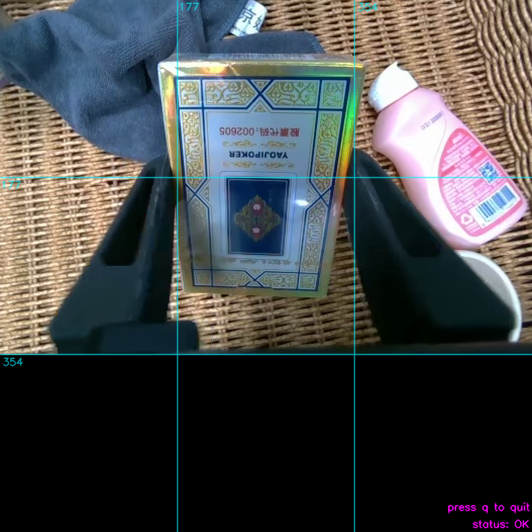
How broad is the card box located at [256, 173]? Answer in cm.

Width-wise, the card box located at [256, 173] comes in at 6.1cm.

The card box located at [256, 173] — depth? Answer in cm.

From where the picture was taken, the card box located at [256, 173] is about 11.5cm away.

